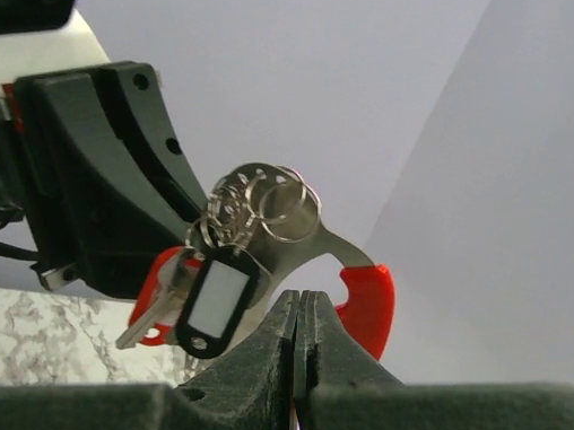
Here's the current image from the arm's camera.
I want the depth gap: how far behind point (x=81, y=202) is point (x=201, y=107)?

Point (x=201, y=107) is more remote from the camera than point (x=81, y=202) by 53.7 centimeters.

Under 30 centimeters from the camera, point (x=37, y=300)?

no

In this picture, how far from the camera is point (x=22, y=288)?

As far as I can tell, point (x=22, y=288) is 75.2 centimeters from the camera.

